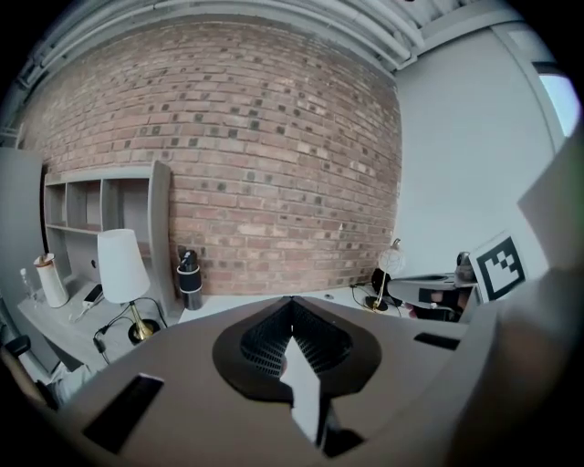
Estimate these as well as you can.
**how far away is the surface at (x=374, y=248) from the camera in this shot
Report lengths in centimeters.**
87.1

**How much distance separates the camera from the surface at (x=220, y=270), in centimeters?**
59.0

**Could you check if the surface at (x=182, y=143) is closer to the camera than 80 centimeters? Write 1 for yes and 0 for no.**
1

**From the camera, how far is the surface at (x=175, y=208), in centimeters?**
48.1

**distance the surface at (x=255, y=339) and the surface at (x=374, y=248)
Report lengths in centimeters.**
101.7

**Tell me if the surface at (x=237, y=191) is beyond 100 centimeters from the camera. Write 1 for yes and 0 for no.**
0

